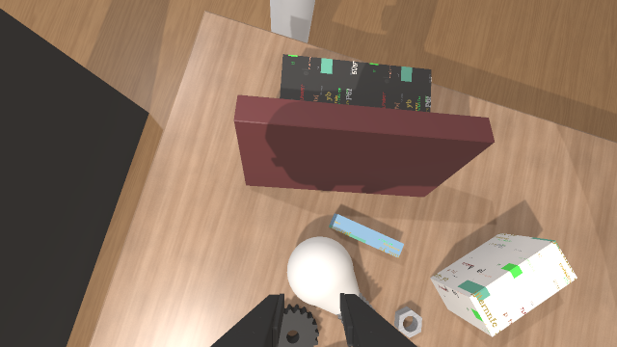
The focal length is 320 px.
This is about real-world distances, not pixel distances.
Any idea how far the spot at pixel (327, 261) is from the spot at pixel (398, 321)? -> 3.7 inches
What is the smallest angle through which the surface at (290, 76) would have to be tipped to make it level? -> 0 deg
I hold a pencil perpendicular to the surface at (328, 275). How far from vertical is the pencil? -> 7 deg
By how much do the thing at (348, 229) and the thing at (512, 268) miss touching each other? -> 1.5 inches
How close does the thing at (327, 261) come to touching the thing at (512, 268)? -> 2.3 inches
